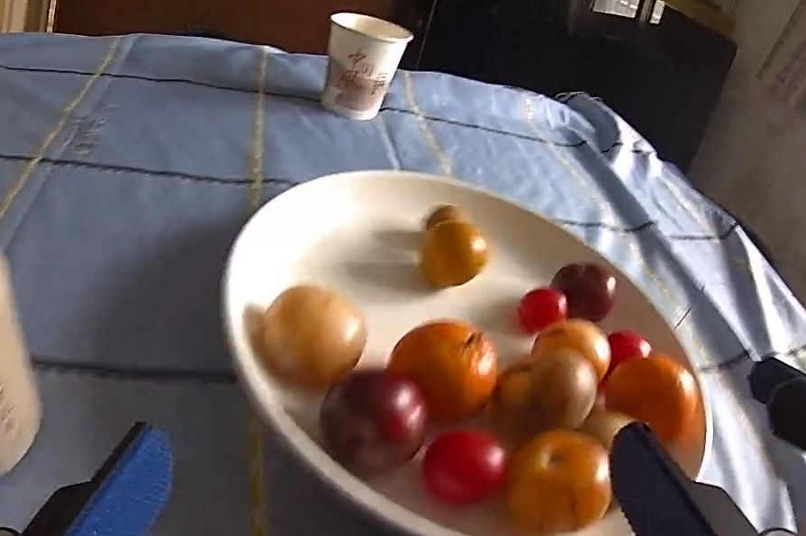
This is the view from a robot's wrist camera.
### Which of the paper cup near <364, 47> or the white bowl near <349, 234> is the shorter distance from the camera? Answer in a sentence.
Of the two, the paper cup near <364, 47> and the white bowl near <349, 234>, the one nearest the camera is the white bowl.

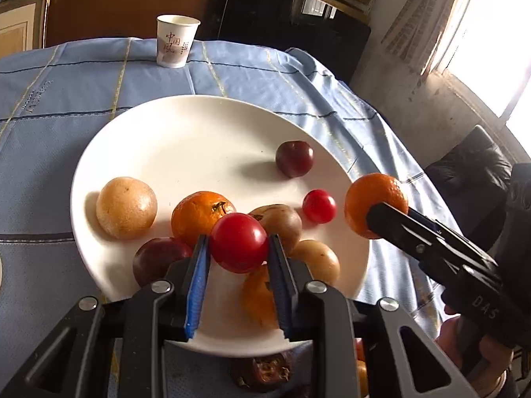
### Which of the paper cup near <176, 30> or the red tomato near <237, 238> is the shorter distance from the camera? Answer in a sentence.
Of the two, the paper cup near <176, 30> and the red tomato near <237, 238>, the one nearest the camera is the red tomato.

